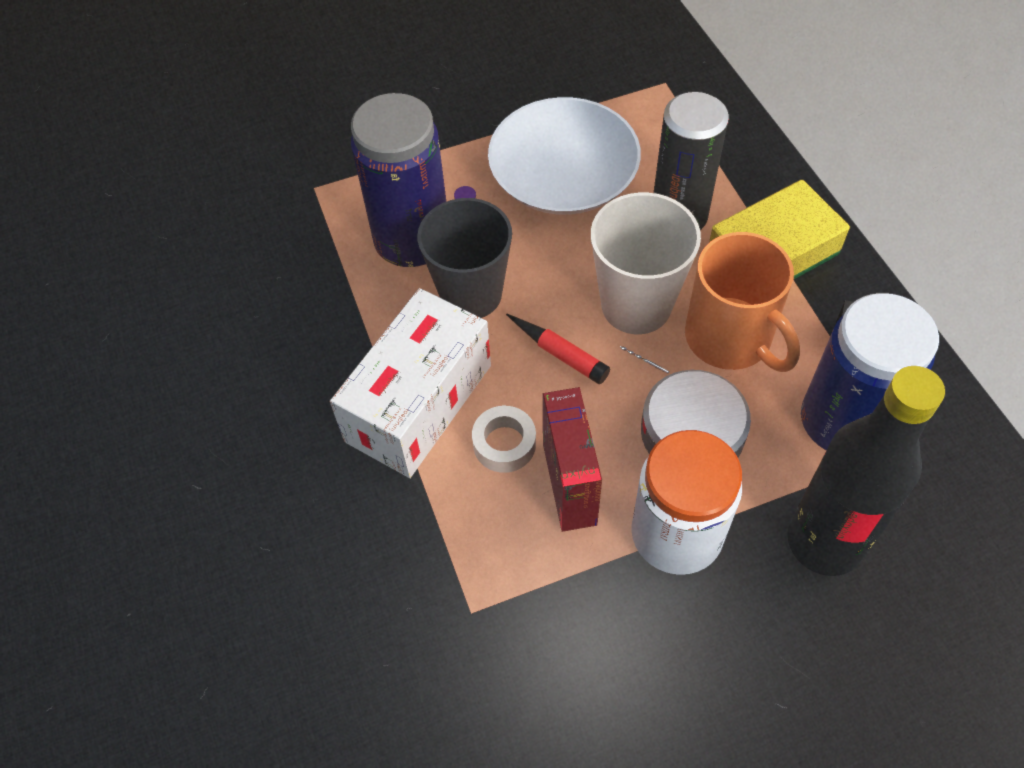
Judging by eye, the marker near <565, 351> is 88cm from the camera.
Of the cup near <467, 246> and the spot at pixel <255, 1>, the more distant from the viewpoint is the spot at pixel <255, 1>.
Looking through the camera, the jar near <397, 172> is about 84cm away.
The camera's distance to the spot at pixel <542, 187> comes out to 99cm.
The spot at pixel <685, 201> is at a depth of 91cm.
